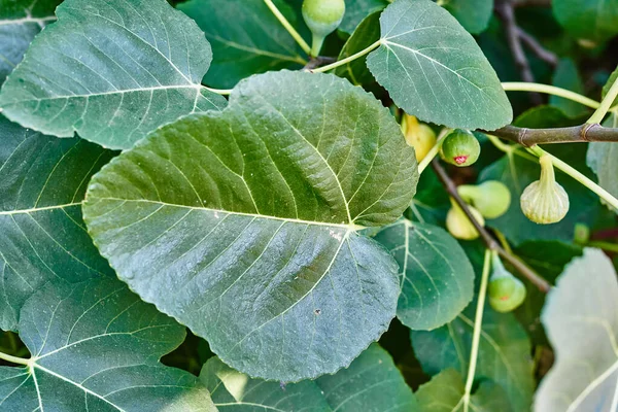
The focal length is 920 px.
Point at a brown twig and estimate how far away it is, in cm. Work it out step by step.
Pixel: (486, 233)
Edges: (432, 162), (544, 292)
Span in pixels = sqrt((544 - 432)^2 + (292 - 162)^2) = 172 px
Physical span: about 10.6 cm
Distance from the camera = focal length * physical span / span in pixels = 920 * 10.6 / 172 = 56.7 cm
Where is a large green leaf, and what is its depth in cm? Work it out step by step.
Pixel: (263, 222)
Edges: (99, 247), (408, 201)
Span in pixels = sqrt((408 - 99)^2 + (247 - 201)^2) = 312 px
Physical span: about 14.2 cm
Distance from the camera = focal length * physical span / span in pixels = 920 * 14.2 / 312 = 41.9 cm
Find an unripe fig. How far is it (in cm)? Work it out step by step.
Pixel: (545, 197)
Edges: (544, 224), (546, 155)
Span in pixels = sqrt((546 - 544)^2 + (224 - 155)^2) = 69 px
Physical span: about 3.5 cm
Distance from the camera = focal length * physical span / span in pixels = 920 * 3.5 / 69 = 46.7 cm
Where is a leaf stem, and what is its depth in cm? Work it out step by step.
Pixel: (550, 92)
Edges: (502, 83), (599, 103)
Span in pixels = sqrt((599 - 502)^2 + (103 - 83)^2) = 99 px
Physical span: about 5.3 cm
Distance from the camera = focal length * physical span / span in pixels = 920 * 5.3 / 99 = 49.3 cm
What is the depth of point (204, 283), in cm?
40.9
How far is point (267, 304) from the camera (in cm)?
42.1
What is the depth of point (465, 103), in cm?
44.5
